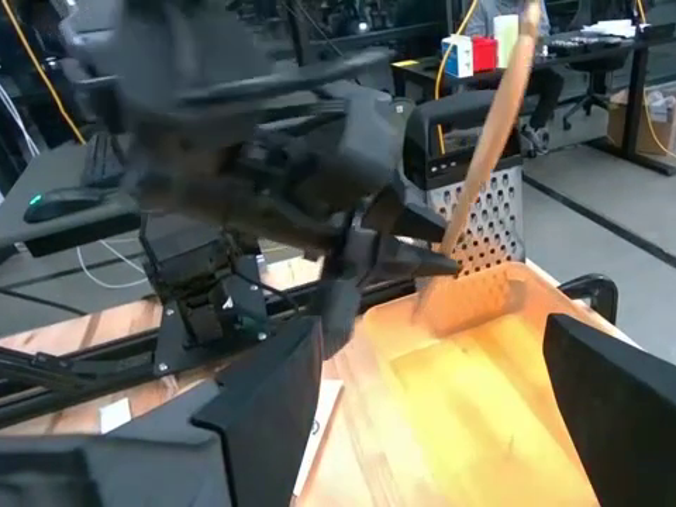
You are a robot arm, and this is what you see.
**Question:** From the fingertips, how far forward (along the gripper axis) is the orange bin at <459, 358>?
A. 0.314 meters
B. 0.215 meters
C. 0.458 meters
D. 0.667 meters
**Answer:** A. 0.314 meters

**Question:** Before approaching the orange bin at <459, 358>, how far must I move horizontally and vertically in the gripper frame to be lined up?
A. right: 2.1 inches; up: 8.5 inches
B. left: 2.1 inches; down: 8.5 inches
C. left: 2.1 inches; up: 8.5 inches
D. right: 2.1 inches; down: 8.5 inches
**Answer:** D. right: 2.1 inches; down: 8.5 inches

